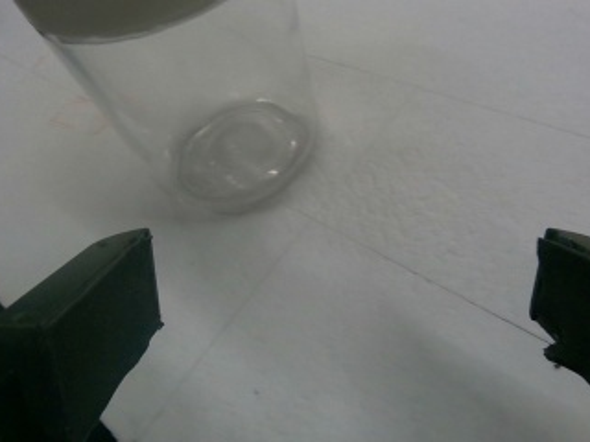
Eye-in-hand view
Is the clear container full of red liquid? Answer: No, there is no red liquid in the container.
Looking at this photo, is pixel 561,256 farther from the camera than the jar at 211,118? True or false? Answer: False.
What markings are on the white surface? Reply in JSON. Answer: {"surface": "white", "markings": "thin grey lines"}
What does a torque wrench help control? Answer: A torque wrench helps control how tightly a bolt or nut is turned.
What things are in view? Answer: A clear container with a lid or band at its top, a white surface with thin lines, and two dark gripper fingers.
